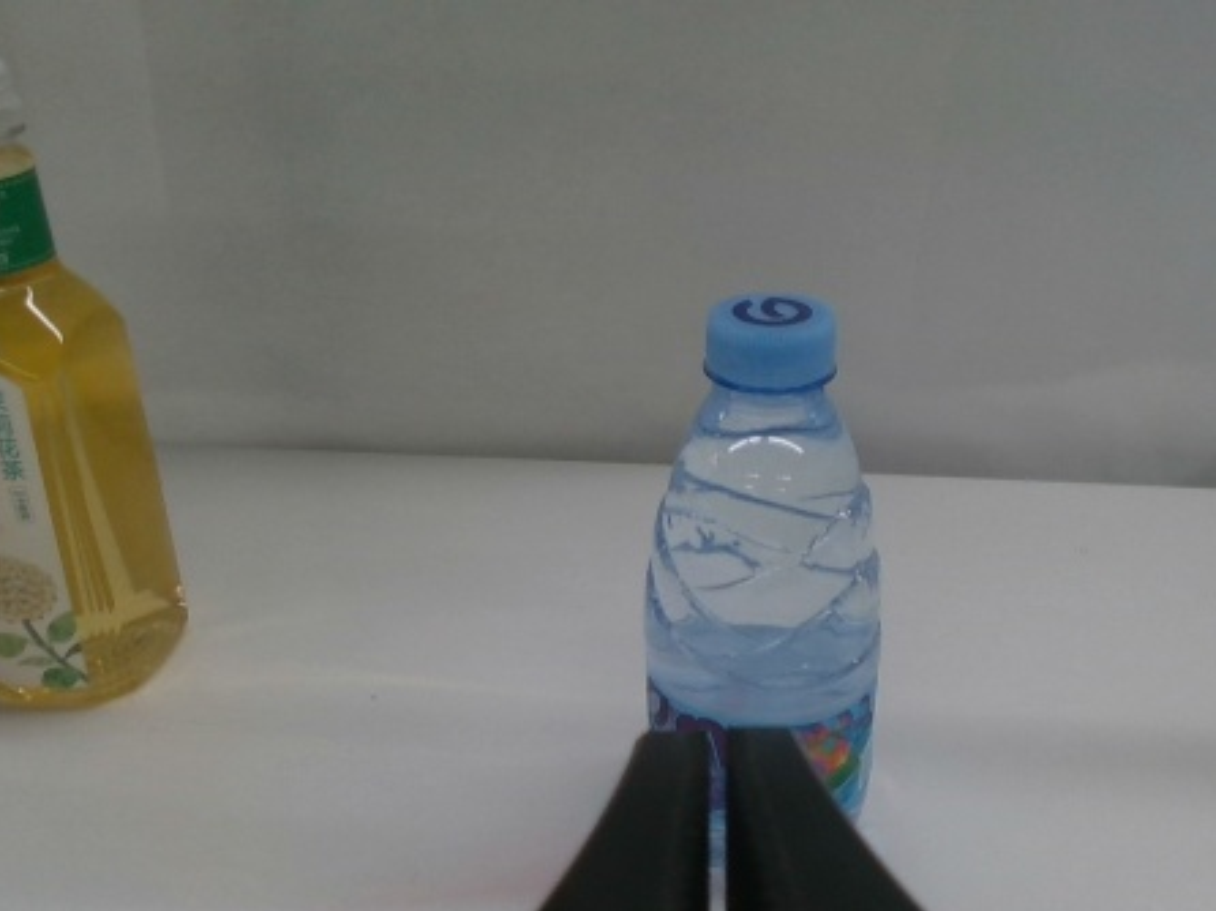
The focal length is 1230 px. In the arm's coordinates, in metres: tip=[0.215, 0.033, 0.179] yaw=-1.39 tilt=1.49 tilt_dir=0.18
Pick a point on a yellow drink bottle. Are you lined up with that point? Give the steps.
Yellow drink bottle: pixel (25, 410)
Going straight down, the gripper lands: below the picture
Offset right in the picture ≈ -0.197 m
Offset up in the picture ≈ 0.245 m
Picture right, in the arm's axes = (cos(yaw), sin(yaw)) = (cos(-1.39), sin(-1.39)) = (0.180, -0.984)
Picture up, in the arm's axes = (-sin(yaw), cos(yaw)) = (0.984, 0.180)
Move = offset right × picture right + offset up × picture up = -0.197 × (0.180, -0.984) + 0.245 × (0.984, 0.180) = (0.206, 0.238) m
New position = tip + move = (0.215, 0.033) + (0.206, 0.238) = (0.421, 0.271) m
Distance to move = √(0.206² + 0.238²) = 0.315 m
Lined up (within 0.02 m)? 0.315 ≥ 0.02, so no
